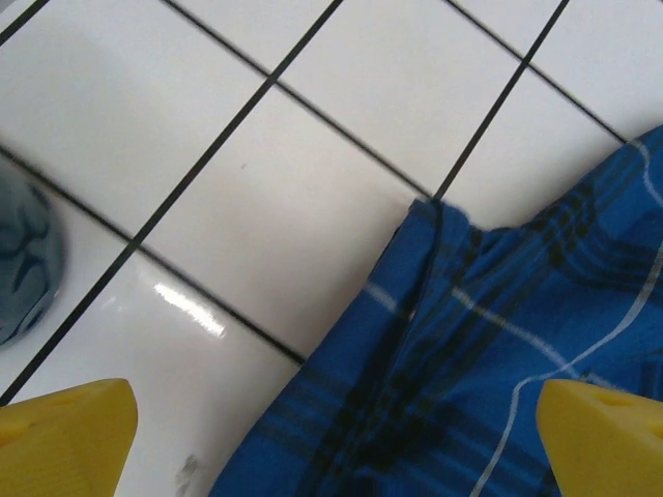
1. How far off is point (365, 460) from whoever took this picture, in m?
Around 0.168 m
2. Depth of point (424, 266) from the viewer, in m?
Around 0.175 m
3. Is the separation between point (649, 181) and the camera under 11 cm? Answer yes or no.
No
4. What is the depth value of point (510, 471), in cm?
Around 17.2 cm
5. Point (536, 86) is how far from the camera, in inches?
Around 8.8 in
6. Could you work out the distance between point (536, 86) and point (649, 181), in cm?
Around 7.6 cm
